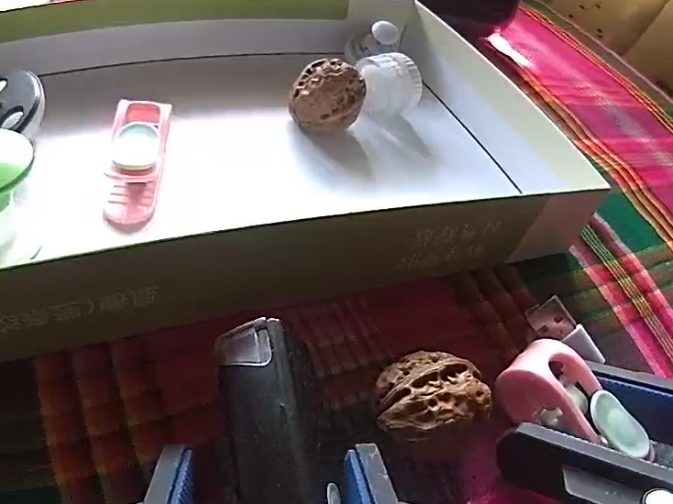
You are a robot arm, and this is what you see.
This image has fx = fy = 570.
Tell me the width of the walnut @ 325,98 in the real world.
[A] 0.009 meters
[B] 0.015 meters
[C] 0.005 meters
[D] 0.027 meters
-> D
